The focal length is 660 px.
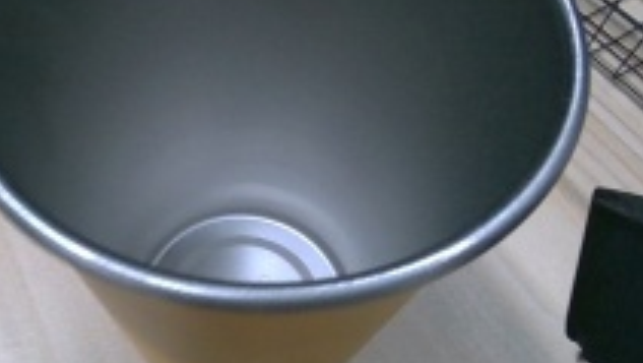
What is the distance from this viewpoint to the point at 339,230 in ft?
0.573

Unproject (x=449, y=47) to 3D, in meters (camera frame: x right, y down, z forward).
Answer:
(0.022, -0.023, 0.120)

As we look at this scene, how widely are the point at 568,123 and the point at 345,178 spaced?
0.084 m

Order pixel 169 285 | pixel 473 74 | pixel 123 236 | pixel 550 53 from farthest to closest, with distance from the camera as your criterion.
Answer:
pixel 123 236 > pixel 473 74 > pixel 550 53 > pixel 169 285

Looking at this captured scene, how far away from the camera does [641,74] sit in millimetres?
239

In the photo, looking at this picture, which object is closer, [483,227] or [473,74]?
[483,227]

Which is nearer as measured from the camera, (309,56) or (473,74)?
(473,74)

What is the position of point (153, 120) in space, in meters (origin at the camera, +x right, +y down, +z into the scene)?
(-0.039, -0.014, 0.150)

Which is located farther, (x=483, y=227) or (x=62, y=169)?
(x=62, y=169)

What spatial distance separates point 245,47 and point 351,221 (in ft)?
0.171

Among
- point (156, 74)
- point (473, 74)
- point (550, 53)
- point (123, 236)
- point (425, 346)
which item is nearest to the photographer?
point (550, 53)

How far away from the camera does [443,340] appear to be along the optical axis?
18.7 centimetres

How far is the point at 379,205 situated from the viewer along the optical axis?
0.512 ft

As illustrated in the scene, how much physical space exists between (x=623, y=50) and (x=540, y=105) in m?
0.176

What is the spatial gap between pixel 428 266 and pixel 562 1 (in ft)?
0.149

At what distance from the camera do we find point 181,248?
0.183 metres

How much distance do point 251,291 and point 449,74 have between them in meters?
0.069

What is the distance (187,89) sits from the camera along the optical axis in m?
0.149

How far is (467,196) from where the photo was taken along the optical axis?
117mm

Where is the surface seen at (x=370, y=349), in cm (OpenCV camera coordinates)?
(1.2, 4.4, 18.3)

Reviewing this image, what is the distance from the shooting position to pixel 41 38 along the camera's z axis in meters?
0.106

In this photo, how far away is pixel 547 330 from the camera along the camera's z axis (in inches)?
7.59
